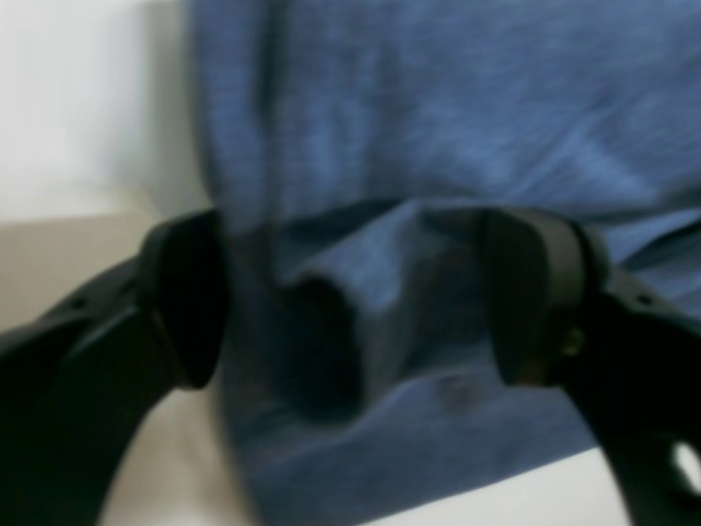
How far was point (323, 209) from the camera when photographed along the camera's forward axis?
10.4 centimetres

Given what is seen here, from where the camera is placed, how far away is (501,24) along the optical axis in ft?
0.34

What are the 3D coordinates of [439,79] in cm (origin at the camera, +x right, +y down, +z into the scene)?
(2.3, -4.6, 10.4)

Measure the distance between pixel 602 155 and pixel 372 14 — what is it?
0.243ft

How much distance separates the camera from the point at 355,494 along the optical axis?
0.12 m

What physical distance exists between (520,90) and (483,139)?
0.055 ft

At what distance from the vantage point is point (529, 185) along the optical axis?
0.368 feet

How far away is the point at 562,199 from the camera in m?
0.12

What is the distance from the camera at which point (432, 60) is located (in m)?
0.10

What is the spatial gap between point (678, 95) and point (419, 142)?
7.9 centimetres

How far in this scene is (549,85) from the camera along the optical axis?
4.29 inches

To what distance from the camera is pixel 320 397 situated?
0.366 ft

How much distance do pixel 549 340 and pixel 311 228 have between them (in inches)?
2.32

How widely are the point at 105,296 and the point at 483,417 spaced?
10.2cm

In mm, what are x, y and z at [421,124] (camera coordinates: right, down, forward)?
(18, -35, 104)

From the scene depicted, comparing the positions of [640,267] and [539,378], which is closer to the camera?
[539,378]

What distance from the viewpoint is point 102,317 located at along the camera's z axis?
7.2cm

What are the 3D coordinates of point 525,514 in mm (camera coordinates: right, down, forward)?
(68, 97, 158)

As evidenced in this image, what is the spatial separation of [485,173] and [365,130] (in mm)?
34

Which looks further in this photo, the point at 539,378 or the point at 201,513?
the point at 201,513
